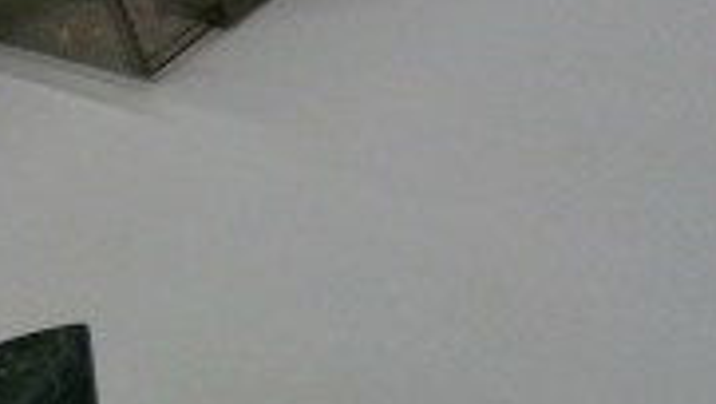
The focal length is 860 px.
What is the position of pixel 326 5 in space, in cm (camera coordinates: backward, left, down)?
(-31.2, 1.0, -6.7)

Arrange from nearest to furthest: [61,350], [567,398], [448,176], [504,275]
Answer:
[61,350] < [567,398] < [504,275] < [448,176]

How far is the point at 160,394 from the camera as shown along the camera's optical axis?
187 millimetres

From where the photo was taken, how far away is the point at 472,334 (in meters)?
0.19

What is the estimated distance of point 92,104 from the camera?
286 mm

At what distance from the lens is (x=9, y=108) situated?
0.29 metres

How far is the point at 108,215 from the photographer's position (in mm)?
239

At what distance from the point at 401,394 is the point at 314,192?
7.4cm

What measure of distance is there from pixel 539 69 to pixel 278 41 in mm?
90

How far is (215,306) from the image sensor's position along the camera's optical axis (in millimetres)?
206

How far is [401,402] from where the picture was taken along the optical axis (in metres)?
0.17

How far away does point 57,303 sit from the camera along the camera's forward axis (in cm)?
21.6

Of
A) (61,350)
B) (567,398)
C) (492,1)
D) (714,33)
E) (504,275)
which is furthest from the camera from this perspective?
(492,1)

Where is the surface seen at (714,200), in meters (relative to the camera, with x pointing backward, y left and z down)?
(-0.205, -0.086, 0.000)

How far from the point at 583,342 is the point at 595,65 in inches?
4.24

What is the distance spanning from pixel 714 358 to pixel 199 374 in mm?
110

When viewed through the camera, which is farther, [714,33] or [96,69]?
[96,69]

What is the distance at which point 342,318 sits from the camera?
0.20 meters

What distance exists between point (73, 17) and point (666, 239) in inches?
8.02

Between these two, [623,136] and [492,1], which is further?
[492,1]

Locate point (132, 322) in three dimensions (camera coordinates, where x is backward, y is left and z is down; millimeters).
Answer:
(-206, 53, 29)

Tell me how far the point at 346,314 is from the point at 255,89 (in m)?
0.10
